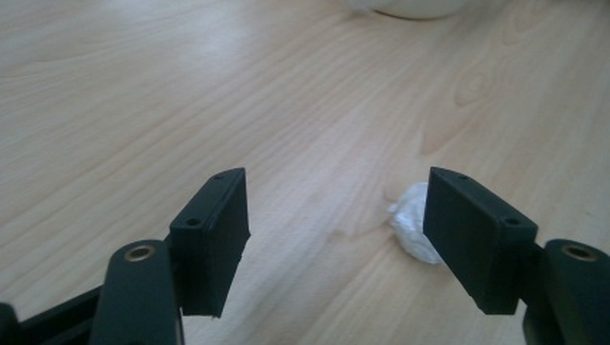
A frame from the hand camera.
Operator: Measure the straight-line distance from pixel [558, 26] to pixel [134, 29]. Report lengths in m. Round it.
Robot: 0.38 meters
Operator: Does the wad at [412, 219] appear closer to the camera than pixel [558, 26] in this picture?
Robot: yes
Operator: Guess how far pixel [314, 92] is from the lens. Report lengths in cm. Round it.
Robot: 22 centimeters
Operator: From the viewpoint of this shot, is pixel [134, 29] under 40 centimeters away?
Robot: yes
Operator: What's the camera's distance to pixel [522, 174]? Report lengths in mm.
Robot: 197 millimeters
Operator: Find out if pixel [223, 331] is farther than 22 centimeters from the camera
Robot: no
